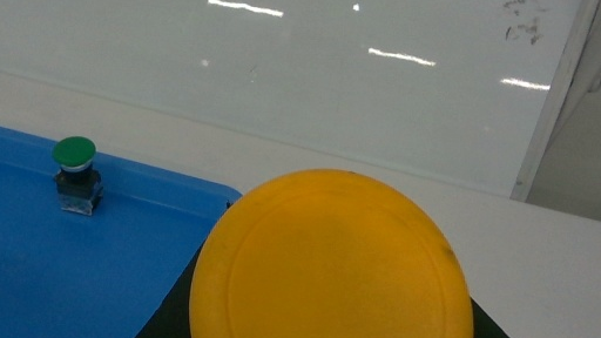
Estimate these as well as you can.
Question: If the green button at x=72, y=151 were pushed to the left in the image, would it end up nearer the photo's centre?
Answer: no

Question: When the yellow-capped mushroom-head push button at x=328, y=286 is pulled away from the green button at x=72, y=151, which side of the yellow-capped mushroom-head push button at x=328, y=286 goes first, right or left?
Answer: right

